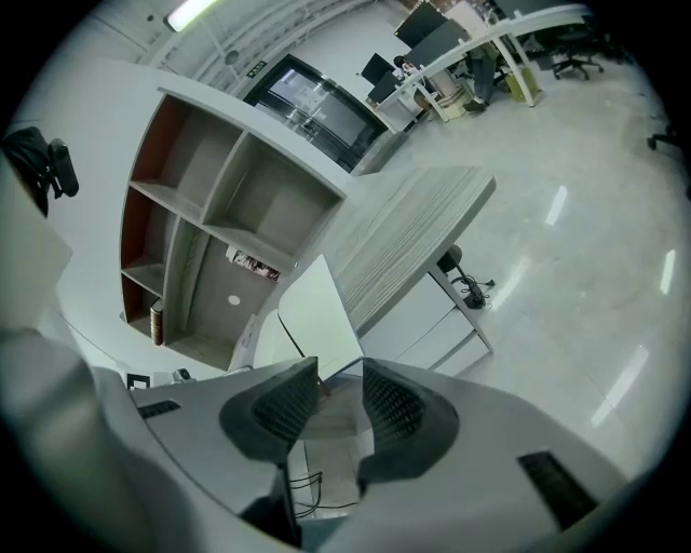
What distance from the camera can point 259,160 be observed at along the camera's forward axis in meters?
0.38

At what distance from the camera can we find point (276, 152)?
37.2 centimetres

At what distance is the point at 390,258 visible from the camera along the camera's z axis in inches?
5.50

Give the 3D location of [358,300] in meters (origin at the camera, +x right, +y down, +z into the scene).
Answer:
(0.015, 0.019, 0.146)

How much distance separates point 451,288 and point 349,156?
3.36m

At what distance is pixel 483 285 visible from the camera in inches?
26.02

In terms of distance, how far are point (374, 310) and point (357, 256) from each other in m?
0.08

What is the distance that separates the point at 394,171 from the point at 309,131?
3291 mm

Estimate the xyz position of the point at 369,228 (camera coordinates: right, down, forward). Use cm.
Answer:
(3.3, -6.4, 19.6)

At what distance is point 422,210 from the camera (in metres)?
0.13

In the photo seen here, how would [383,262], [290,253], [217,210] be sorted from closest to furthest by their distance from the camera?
1. [383,262]
2. [217,210]
3. [290,253]

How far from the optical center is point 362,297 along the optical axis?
0.476ft

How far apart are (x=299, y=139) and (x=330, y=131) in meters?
2.98

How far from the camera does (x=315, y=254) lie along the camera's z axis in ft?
1.08

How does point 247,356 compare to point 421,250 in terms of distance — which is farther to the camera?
point 247,356

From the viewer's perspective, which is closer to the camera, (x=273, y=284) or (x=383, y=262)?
(x=383, y=262)

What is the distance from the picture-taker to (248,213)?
45.1 centimetres

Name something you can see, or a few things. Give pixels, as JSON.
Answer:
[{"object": "notebook", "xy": [320, 307]}]
